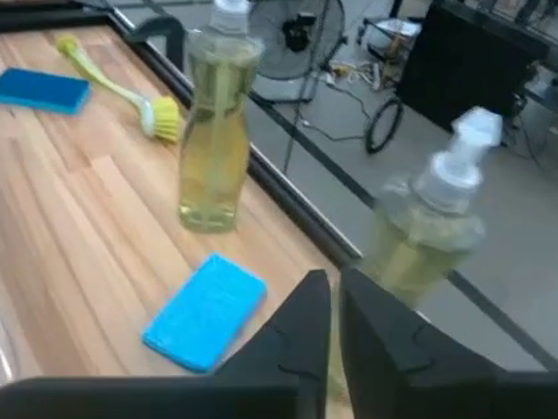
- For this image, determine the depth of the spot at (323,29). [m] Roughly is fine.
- 2.2 m.
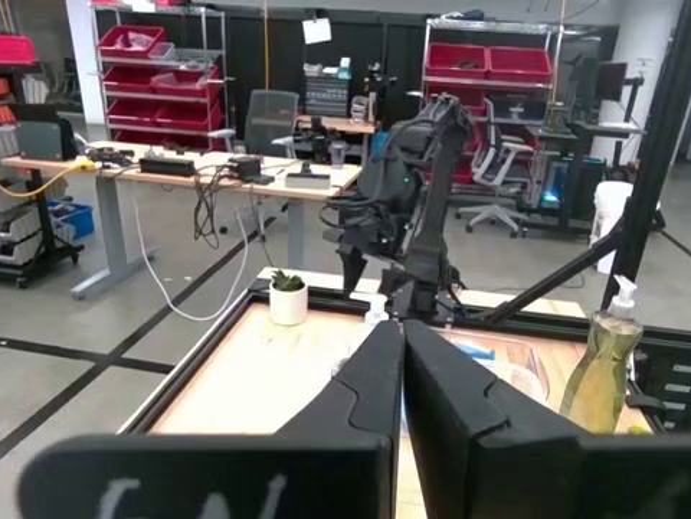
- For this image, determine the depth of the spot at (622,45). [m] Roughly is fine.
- 3.9 m.
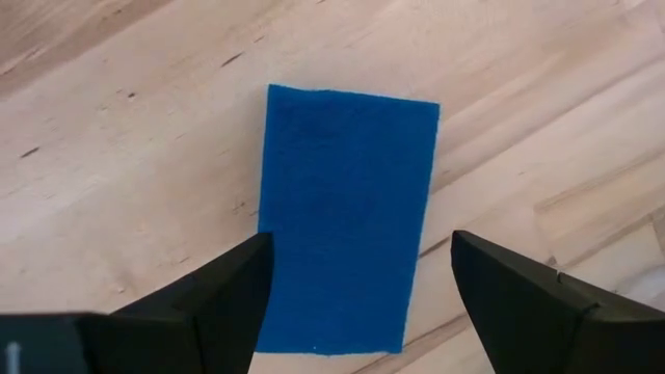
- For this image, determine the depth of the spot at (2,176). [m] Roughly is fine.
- 0.1 m.
